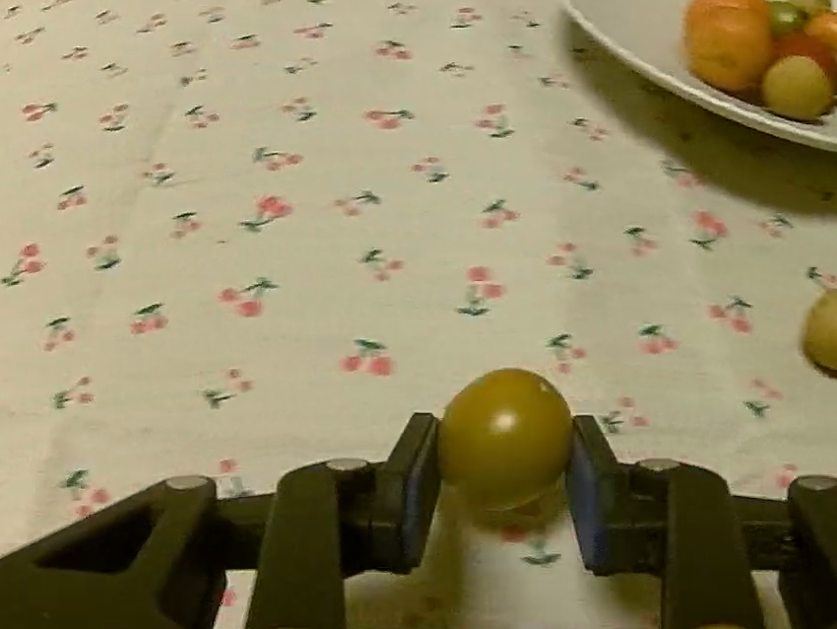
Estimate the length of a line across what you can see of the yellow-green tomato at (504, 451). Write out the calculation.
Actual span ~ 2.8 cm
Endpoints: (504, 369), (504, 509)
Apparent span = 509 - 369 = 140 px
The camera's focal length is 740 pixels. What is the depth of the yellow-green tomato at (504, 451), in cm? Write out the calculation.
Depth = focal length * actual span / apparent span = 740 * 2.8 / 140 = 14.8 cm
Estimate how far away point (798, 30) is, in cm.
32.2
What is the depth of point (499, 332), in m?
0.213
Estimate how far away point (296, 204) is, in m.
0.241
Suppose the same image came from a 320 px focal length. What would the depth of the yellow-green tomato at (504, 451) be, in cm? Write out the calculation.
Depth = focal length * actual span / apparent span = 320 * 2.8 / 140 = 6.4 cm
